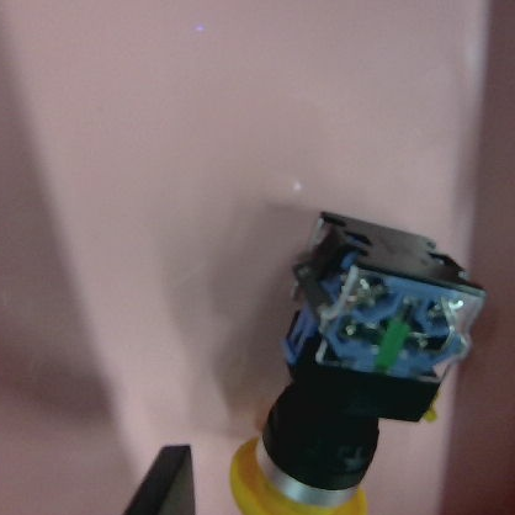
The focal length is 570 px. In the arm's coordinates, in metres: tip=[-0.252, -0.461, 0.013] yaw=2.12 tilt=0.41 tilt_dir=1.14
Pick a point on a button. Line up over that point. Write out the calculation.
Button: pixel (381, 345)
Where the gripper would land: (347, 418)
Error right in the image: about -0.002 m
Error up in the image: about 0.049 m
Image right, in the arm's axes = (cos(yaw), sin(yaw)) = (cos(2.12), sin(2.12)) = (-0.522, 0.853)
Image up, in the arm's axes = (-sin(yaw), cos(yaw)) = (-0.853, -0.522)
Move = error right * image right + error up * image up = -0.002 * (-0.522, 0.853) + 0.049 * (-0.853, -0.522) = (-0.041, -0.027) m
Target = tip + move = (-0.252, -0.461) + (-0.041, -0.027) = (-0.293, -0.488) m
Length of the move = sqrt((-0.041)^2 + (-0.027)^2) = 0.049 m
Lined up already (within 0.02 m)? 0.049 >= 0.02, so no
